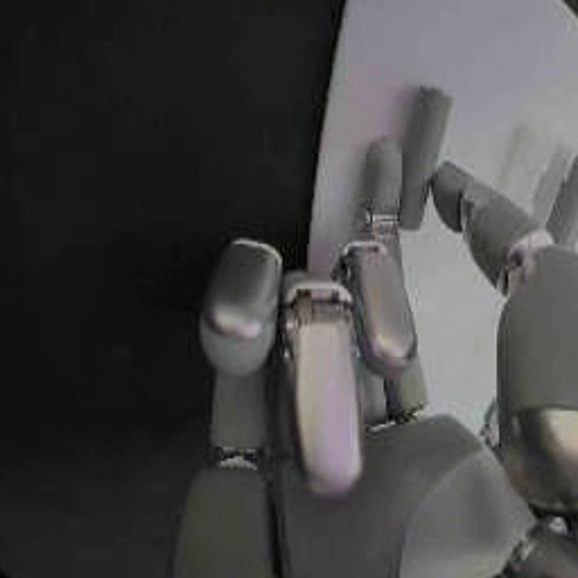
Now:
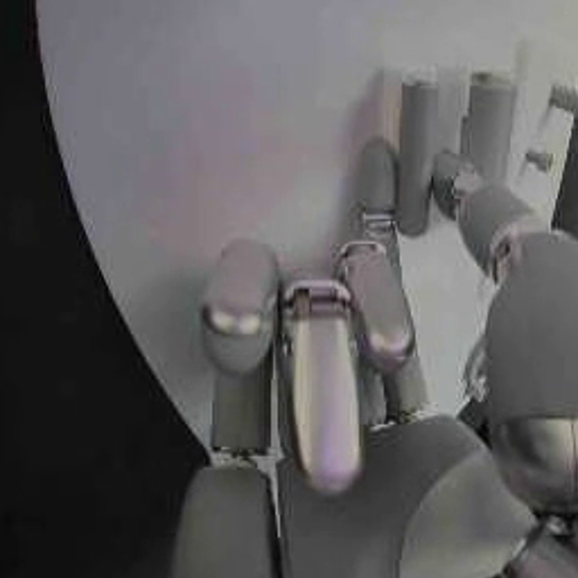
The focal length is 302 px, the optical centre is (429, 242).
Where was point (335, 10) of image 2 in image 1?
[518, 69]
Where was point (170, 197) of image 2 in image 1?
[397, 123]
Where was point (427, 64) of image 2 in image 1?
[551, 132]
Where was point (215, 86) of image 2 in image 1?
[449, 73]
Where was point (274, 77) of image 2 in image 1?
[478, 90]
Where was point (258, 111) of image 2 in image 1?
[464, 105]
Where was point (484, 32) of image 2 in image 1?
out of view
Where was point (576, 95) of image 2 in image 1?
out of view
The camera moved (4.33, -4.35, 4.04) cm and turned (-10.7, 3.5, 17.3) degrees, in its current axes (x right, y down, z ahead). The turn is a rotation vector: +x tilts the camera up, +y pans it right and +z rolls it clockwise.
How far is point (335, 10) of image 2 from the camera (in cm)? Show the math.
Same point in image 1: (518, 69)
Lens distortion: too large to triangulate
Estimated depth ≈ 8.9 cm
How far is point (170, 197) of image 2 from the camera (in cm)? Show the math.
Same point in image 1: (397, 123)
Lens distortion: too large to triangulate
Estimated depth ≈ 7.1 cm
